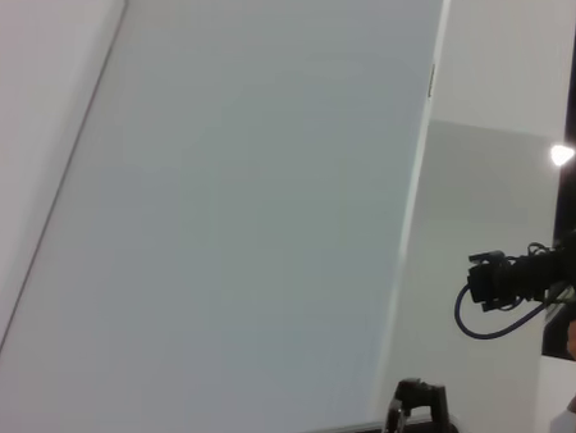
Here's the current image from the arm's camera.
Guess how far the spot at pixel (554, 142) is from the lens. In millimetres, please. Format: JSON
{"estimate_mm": 2133}
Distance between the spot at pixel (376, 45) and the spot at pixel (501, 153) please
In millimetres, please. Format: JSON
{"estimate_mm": 1251}
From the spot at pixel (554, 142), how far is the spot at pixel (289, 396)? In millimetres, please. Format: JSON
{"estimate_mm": 1569}
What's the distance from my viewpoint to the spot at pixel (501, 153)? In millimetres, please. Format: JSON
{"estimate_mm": 2133}
